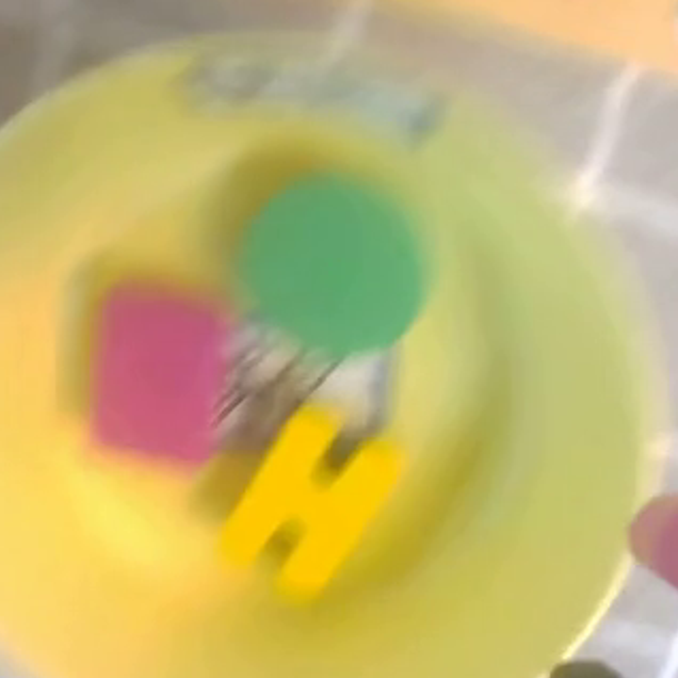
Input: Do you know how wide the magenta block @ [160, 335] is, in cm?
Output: 2.4cm, roughly.
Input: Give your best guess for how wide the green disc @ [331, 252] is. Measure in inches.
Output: Maybe 1.3in.
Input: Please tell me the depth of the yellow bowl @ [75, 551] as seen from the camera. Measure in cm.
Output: 24.3cm from the camera.
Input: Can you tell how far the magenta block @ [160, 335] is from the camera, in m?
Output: Around 0.233m.
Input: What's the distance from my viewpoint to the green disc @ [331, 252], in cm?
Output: Estimated at 22.6cm.
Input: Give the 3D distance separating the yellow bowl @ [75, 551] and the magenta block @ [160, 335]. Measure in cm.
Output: My estimate is 4.4cm.
